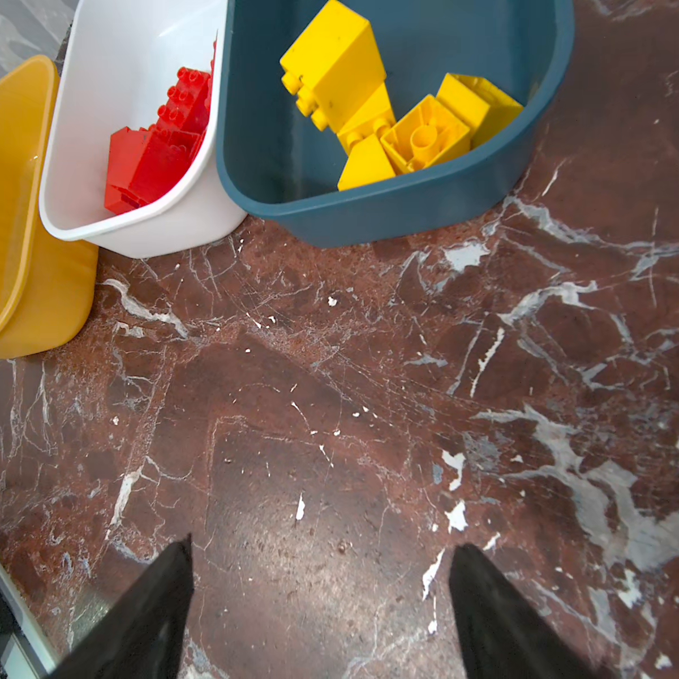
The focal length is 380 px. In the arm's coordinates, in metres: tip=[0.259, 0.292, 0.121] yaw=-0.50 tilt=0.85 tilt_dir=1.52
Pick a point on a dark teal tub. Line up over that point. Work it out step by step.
Dark teal tub: at (505, 41)
Where the gripper would land: (410, 508)
Gap right in the image ≈ 0.072 m
Gap up in the image ≈ 0.234 m
Image right, in the arm's axes = (cos(yaw), sin(yaw)) = (cos(-0.50), sin(-0.50)) = (0.878, -0.479)
Image up, in the arm's axes = (-sin(yaw), cos(yaw)) = (0.479, 0.878)
Move = gap right × image right + gap up × image up = 0.072 × (0.878, -0.479) + 0.234 × (0.479, 0.878) = (0.175, 0.171) m
Target = tip + move = (0.259, 0.292) + (0.175, 0.171) = (0.434, 0.463) m
Distance to move = √(0.175² + 0.171²) = 0.245 m
Lined up before moving (within 0.02 m)? 0.245 ≥ 0.02, so no
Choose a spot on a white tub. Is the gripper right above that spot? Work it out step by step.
White tub: at (132, 38)
Where the gripper would land: (410, 508)
Gap right in the image ≈ -0.217 m
Gap up in the image ≈ 0.366 m
Image right, in the arm's axes = (cos(yaw), sin(yaw)) = (cos(-0.50), sin(-0.50)) = (0.878, -0.479)
Image up, in the arm's axes = (-sin(yaw), cos(yaw)) = (0.479, 0.878)
Move = gap right × image right + gap up × image up = -0.217 × (0.878, -0.479) + 0.366 × (0.479, 0.878) = (-0.015, 0.425) m
Target = tip + move = (0.259, 0.292) + (-0.015, 0.425) = (0.244, 0.717) m
Distance to move = √((-0.015)² + 0.425²) = 0.425 m
Lined up (within 0.02 m)? 0.425 ≥ 0.02, so no
